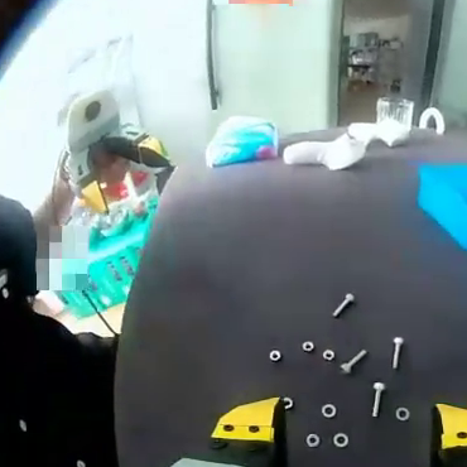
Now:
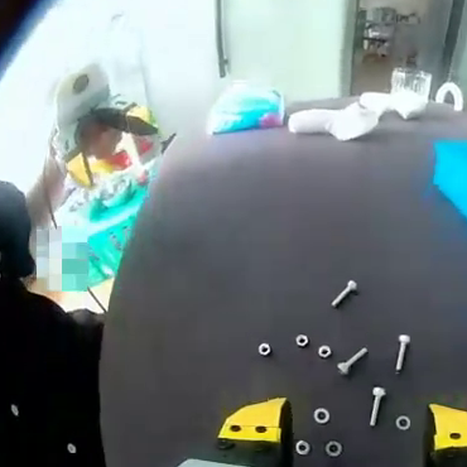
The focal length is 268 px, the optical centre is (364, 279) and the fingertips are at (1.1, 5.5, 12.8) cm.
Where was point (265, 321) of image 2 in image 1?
[271, 331]
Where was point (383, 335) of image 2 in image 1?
[380, 339]
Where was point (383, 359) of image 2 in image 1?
[381, 358]
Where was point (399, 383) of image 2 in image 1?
[397, 378]
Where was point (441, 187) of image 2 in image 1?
[425, 207]
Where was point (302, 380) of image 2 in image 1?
[310, 380]
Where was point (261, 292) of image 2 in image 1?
[268, 306]
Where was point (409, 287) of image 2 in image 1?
[401, 297]
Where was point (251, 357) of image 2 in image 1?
[262, 363]
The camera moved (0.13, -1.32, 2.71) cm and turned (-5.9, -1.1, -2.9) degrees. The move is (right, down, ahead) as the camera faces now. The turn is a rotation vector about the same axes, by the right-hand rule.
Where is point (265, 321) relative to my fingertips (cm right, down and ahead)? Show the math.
Match in image 1: (271, 331)
Lens distortion: small
With the camera's turn undone = (271, 331) rotated by (5.9, 1.1, 2.9) degrees = (276, 298)
Disparity in y = 298 - 321 = -23 px
Pixels from centre = 298 - 279 = 19 px
Depth = (focal length · move down - pixels from centre · move ahead) / disparity = (268 · (-1.32) - 19 · 2.71) / (-23) = (-353.76 - 51.49) / (-23) = -405.25 / (-23) = 17.6 cm
Right of the camera ≈ -6.9 cm
Down from the camera ≈ 2.9 cm
From the fingertips = (right, down, depth) - fingertips = (-6.9, 2.9, 17.6) - (1.1, 5.5, 12.8) = (-8.0, -2.6, 4.8) cm
Between the fingers? no
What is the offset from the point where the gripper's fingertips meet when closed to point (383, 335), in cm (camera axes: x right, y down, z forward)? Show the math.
Match in image 1: (380, 339)
Lens distortion: small
With the camera's turn undone = (380, 339) rotated by (5.9, 1.1, 2.9) degrees = (383, 311)
Disparity in y = 311 - 335 = -24 px
Pixels from centre = 311 - 279 = 32 px
Depth = (focal length · move down - pixels from centre · move ahead) / disparity = (268 · (-1.32) - 32 · 2.71) / (-24) = (-353.76 - 86.72) / (-24) = -440.48 / (-24) = 18.4 cm
Right of the camera = (x - centre x) · depth / focal length = (383 - 364) · 18.4 / 268 = 1.3 cm
Down from the camera = (y - centre y) · depth / focal length = (335 - 279) · 18.4 / 268 = 3.8 cm
From the fingertips = (right, down, depth) - fingertips = (1.3, 3.8, 18.4) - (1.1, 5.5, 12.8) = (0.2, -1.7, 5.6) cm
Between the fingers? no
